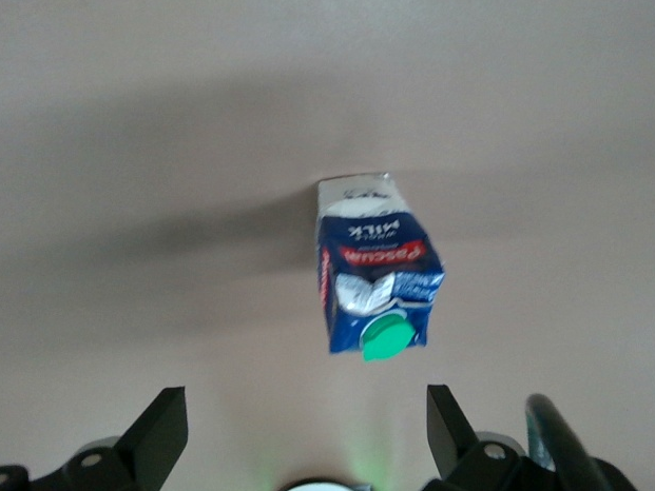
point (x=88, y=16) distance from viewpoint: 0.330 m
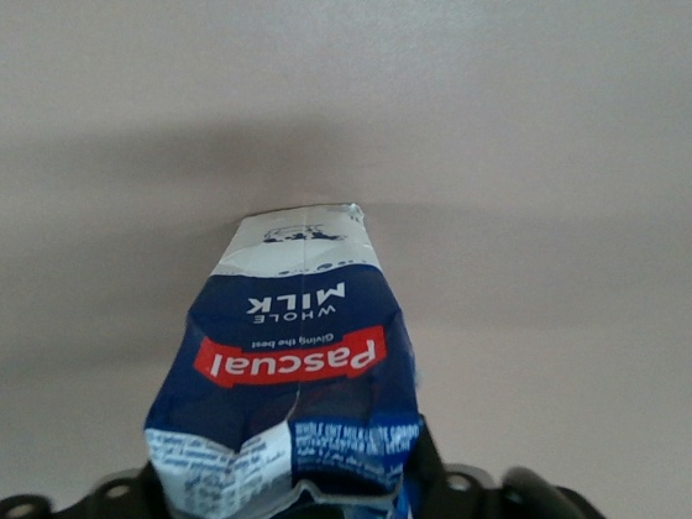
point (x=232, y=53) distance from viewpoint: 0.255 m
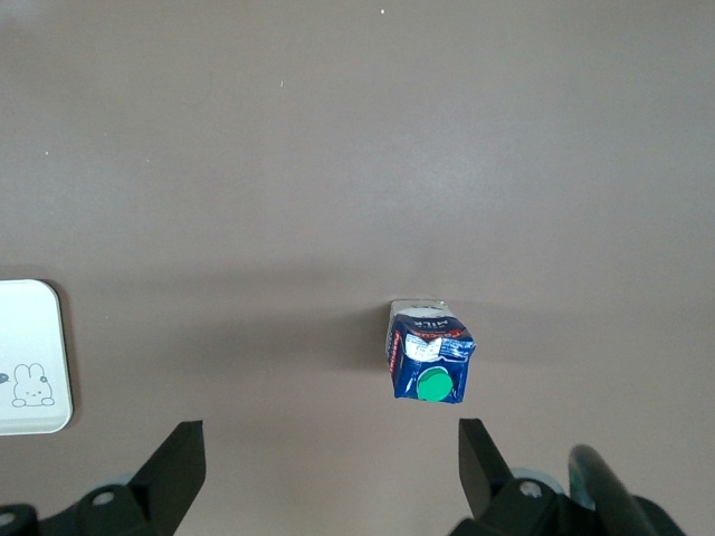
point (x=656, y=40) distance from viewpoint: 0.542 m
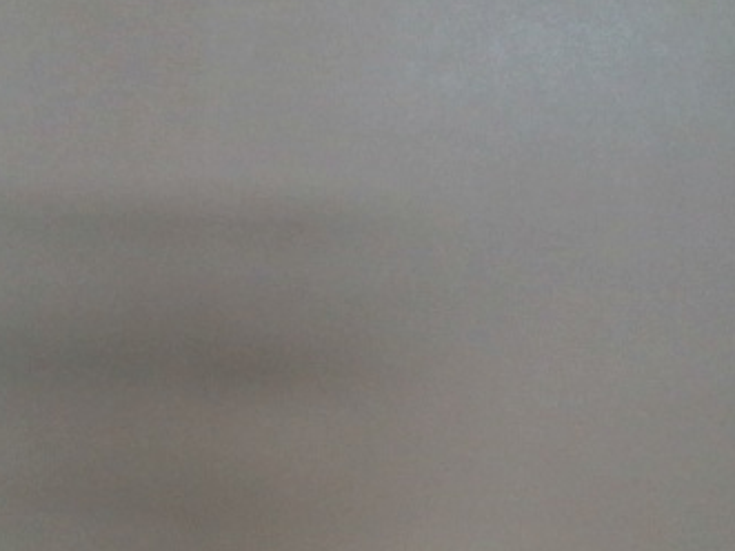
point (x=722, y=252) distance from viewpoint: 0.591 m
